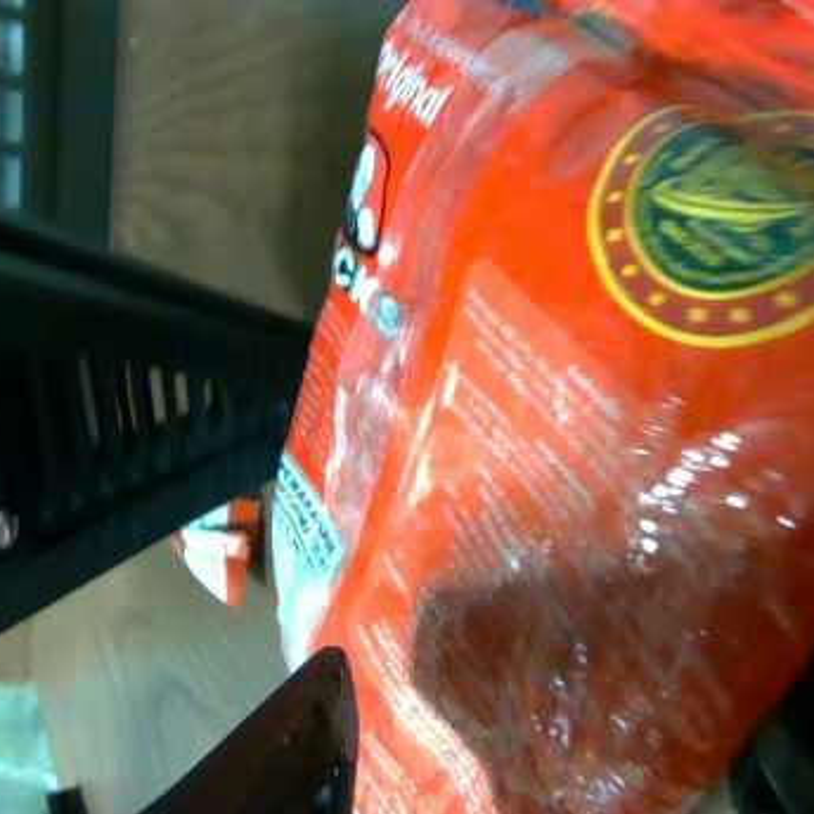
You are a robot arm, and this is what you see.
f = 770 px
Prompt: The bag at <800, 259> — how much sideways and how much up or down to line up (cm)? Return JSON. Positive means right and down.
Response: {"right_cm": 2.5, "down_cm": -5.6}

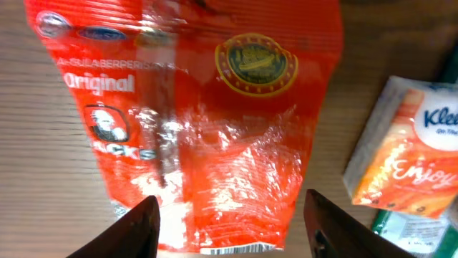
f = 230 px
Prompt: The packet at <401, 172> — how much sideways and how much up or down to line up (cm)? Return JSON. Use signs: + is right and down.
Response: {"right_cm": 9.1, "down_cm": -0.1}

